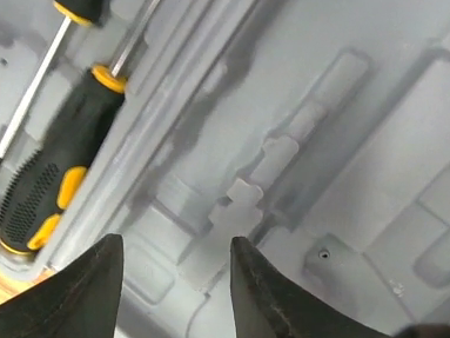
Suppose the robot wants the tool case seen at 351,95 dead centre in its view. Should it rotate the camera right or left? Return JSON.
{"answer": "right"}
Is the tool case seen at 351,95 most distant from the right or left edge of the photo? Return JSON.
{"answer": "left"}
